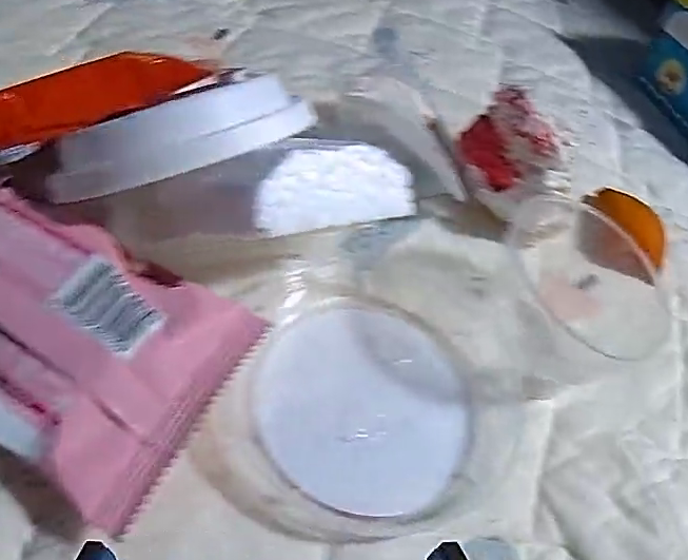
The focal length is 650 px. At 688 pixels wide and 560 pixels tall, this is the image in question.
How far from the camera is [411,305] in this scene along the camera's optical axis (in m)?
0.24

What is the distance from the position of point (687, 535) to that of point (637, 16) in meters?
0.50

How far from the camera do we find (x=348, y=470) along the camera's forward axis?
19.1cm

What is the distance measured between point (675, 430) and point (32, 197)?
0.26m

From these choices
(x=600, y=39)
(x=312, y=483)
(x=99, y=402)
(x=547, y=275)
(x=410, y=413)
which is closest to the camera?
(x=99, y=402)

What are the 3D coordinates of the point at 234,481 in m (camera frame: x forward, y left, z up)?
(0.180, 0.031, -0.058)

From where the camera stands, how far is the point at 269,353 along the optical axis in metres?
0.21

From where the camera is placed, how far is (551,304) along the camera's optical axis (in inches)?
10.15

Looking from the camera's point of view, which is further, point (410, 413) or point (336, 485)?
point (410, 413)

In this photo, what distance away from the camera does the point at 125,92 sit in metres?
0.21

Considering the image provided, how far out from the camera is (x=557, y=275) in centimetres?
27.0

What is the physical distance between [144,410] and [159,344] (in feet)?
0.07

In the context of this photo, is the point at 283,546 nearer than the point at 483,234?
Yes

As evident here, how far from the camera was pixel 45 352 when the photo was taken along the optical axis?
0.529ft

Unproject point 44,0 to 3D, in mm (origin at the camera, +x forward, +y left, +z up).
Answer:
(322, 164, 168)

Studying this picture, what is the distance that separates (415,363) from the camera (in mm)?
222

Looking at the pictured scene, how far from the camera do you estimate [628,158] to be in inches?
13.79

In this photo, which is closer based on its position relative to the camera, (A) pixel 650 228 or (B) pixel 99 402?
(B) pixel 99 402

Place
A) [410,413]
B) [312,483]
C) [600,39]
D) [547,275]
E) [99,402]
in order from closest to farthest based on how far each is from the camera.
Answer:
[99,402], [312,483], [410,413], [547,275], [600,39]

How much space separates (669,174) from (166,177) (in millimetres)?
304

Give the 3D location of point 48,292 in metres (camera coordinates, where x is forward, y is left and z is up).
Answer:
(0.172, 0.083, -0.002)

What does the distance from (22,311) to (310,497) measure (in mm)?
100

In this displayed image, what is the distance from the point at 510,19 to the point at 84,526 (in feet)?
1.37
